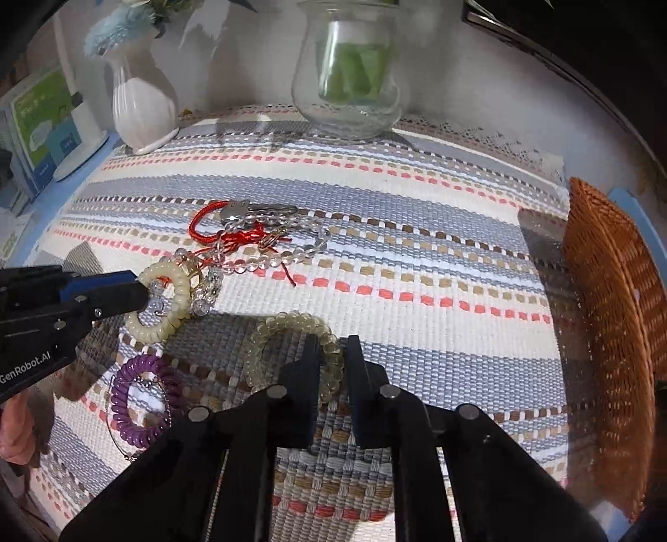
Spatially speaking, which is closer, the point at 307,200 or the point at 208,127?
the point at 307,200

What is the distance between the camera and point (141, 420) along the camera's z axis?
0.099m

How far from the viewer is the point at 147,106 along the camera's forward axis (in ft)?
0.643

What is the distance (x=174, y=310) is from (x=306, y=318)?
80mm

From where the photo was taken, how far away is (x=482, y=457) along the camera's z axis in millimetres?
47

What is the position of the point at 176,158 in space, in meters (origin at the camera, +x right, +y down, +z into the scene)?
(-0.180, -0.139, 0.234)

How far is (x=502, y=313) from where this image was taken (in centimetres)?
14.3

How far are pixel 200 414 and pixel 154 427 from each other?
7.5 cm

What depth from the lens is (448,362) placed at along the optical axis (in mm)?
127

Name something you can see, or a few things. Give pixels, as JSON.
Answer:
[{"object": "basket", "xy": [617, 317]}]

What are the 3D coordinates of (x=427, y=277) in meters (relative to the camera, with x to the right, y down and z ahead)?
(0.061, 0.000, 0.156)

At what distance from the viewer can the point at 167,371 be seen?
114 millimetres

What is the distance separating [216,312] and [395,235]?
0.127 metres

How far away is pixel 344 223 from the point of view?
0.582ft

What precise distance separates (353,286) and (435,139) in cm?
23.5

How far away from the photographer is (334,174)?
210mm

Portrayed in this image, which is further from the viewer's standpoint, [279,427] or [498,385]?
[498,385]

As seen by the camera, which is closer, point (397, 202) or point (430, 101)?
point (397, 202)
